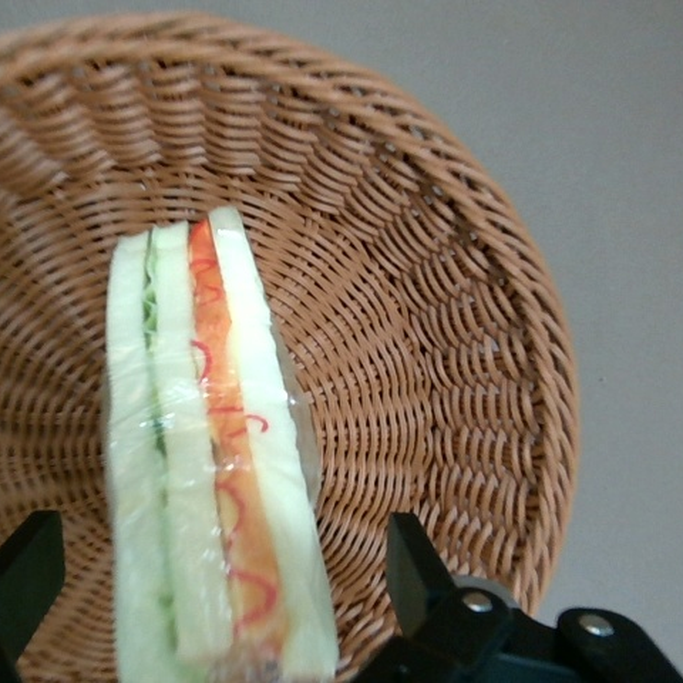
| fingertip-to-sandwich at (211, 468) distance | 3 cm |
